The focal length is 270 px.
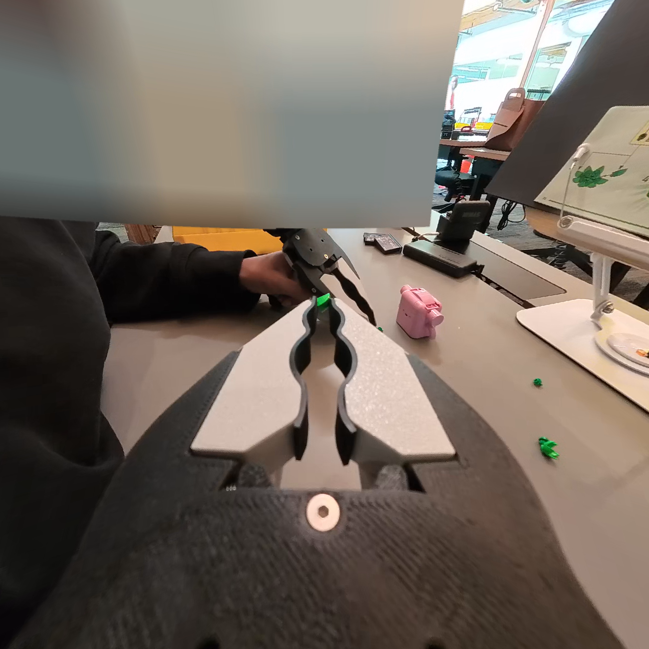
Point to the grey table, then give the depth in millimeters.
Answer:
(456,351), 335 millimeters

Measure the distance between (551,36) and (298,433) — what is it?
7.717m

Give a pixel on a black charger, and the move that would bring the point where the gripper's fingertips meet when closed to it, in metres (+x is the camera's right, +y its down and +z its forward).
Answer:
(467,219), offset (0.308, -0.212, 0.435)

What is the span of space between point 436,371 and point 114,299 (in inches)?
16.43

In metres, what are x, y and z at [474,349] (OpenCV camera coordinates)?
(0.186, 0.031, 0.339)

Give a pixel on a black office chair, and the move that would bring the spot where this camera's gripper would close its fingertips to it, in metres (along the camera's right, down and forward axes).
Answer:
(453, 179), offset (1.194, -1.333, 2.375)

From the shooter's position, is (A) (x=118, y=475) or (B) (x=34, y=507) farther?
(B) (x=34, y=507)

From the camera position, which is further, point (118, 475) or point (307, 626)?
point (118, 475)

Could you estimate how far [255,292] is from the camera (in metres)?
0.378

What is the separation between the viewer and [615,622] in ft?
0.512

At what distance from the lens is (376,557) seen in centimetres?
4.4

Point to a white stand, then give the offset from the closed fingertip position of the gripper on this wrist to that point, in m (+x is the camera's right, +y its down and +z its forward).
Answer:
(597,326), offset (0.375, 0.017, 0.222)

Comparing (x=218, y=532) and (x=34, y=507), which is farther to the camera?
(x=34, y=507)

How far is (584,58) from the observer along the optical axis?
1.047 ft

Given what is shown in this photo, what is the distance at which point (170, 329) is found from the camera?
36.1 centimetres

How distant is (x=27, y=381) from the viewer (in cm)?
17.2

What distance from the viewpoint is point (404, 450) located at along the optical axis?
0.211 ft

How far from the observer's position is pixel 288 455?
0.239ft

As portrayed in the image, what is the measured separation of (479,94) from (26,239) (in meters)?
6.893

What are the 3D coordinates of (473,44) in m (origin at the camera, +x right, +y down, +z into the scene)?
(2.658, -5.011, 4.872)

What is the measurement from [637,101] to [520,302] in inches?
9.74
